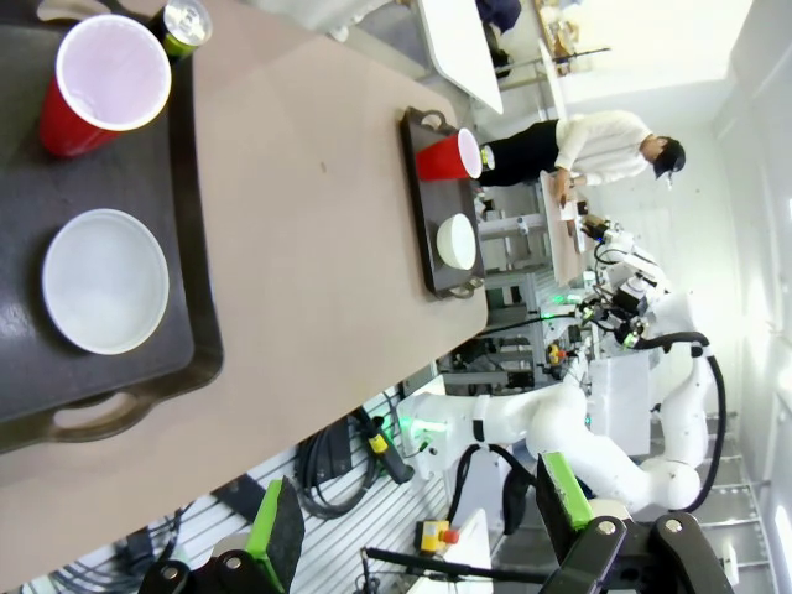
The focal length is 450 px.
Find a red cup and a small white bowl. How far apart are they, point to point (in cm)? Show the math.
Red cup: pixel (452, 157), depth ≈ 85.5 cm
Small white bowl: pixel (458, 248), depth ≈ 88.8 cm
Difference across the image ≈ 17.9 cm
Depth difference = 88.8 - 85.5 = 3.3 cm
Straight-line distance = √(difference across the image² + depth difference²) = √(17.9² + 3.3²) = 18.2 cm
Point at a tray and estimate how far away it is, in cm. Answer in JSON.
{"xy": [438, 201], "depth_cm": 94.0}
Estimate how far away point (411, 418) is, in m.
1.033
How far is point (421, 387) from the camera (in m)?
1.097
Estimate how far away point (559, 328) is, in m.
2.360
